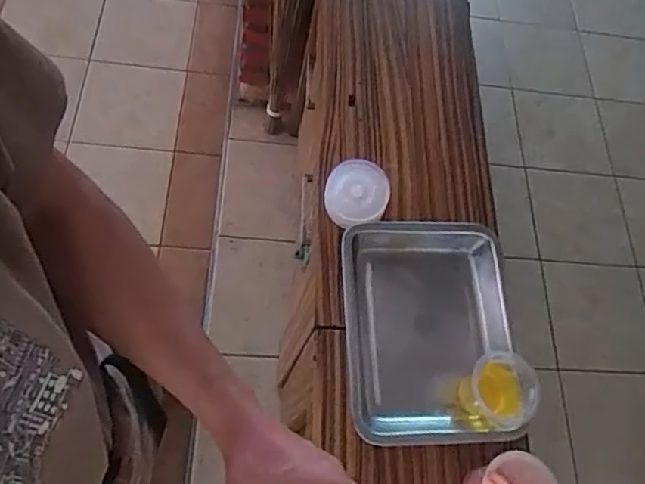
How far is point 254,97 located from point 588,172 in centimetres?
103.6

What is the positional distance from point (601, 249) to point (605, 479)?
0.60m

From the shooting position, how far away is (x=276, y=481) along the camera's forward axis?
45.9 cm

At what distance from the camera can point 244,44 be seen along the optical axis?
4.612 ft

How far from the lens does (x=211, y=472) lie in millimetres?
1272

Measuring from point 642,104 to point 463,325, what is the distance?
1475 mm

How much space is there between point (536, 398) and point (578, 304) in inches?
37.57

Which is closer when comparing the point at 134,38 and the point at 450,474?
the point at 450,474

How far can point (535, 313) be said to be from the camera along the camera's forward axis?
1.52 m

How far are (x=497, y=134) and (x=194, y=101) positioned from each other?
927 millimetres

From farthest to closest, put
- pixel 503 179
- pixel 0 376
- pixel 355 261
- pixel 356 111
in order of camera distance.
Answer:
pixel 503 179
pixel 356 111
pixel 355 261
pixel 0 376

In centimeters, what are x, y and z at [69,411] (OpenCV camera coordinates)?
(-16.5, 10.9, 38.3)

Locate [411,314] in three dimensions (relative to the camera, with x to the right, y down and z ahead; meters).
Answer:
(0.136, 0.109, 0.874)

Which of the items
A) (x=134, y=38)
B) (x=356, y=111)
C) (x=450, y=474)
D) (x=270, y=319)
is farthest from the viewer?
(x=134, y=38)

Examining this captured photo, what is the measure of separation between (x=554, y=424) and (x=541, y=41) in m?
1.24

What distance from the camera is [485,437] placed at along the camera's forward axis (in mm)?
755

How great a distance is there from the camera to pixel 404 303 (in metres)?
0.87

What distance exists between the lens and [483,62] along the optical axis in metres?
1.90

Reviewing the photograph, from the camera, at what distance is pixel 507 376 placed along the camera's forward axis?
77.6cm

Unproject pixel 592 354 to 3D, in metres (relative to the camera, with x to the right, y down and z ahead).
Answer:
(0.706, 0.290, 1.504)

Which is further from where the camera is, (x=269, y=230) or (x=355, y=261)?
(x=269, y=230)

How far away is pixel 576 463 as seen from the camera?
1.38 meters

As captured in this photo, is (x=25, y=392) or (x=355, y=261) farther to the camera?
(x=355, y=261)
